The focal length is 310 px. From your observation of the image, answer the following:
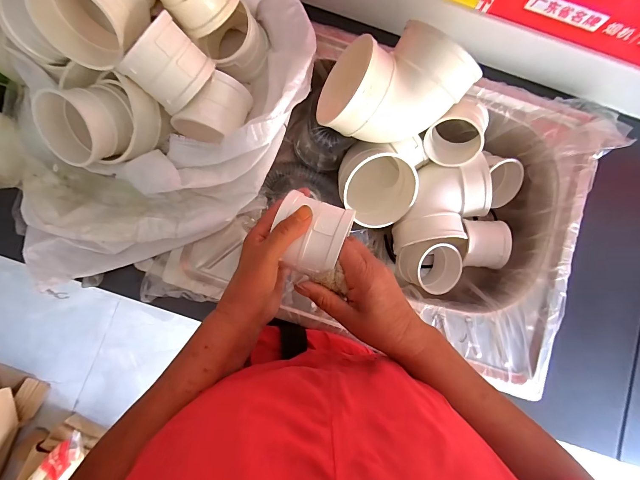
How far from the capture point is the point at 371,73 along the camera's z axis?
1.138 ft

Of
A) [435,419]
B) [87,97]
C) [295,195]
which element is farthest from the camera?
[87,97]

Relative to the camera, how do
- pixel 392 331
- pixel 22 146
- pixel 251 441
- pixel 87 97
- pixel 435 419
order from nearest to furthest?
pixel 251 441, pixel 435 419, pixel 392 331, pixel 87 97, pixel 22 146

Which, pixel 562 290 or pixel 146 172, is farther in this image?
pixel 562 290

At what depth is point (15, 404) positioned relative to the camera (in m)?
1.156

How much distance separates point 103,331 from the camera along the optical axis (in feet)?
4.114

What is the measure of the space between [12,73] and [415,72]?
491 mm

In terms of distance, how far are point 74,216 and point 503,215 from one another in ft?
2.114

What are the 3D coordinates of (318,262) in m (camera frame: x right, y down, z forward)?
(-0.002, 0.021, 0.291)

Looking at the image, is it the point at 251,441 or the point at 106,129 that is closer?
the point at 251,441

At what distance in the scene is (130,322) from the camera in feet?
4.153

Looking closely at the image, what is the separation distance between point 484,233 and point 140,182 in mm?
492

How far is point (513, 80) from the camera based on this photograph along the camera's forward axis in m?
0.485

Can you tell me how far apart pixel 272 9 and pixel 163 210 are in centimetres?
28.7

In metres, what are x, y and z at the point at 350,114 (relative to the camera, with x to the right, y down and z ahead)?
(0.036, -0.151, 0.371)

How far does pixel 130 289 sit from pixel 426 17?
552 millimetres

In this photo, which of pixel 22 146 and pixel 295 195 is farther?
pixel 22 146

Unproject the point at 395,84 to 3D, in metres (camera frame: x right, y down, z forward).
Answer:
(0.089, -0.183, 0.361)

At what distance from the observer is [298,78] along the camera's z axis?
1.155ft

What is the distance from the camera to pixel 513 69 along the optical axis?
0.474 metres

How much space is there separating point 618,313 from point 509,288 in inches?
7.60

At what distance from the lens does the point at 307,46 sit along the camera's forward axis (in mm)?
366

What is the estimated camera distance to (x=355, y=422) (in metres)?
0.204
